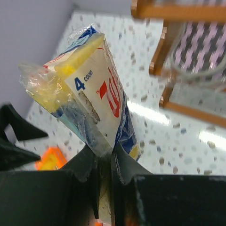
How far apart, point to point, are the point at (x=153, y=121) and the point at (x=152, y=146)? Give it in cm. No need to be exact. 7 cm.
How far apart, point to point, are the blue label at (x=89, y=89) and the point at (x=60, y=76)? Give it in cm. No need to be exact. 2 cm.
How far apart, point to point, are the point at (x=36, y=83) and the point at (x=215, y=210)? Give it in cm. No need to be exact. 10 cm.
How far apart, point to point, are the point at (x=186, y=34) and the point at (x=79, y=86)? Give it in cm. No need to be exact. 28 cm.
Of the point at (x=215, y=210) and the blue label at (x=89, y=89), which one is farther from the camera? The blue label at (x=89, y=89).
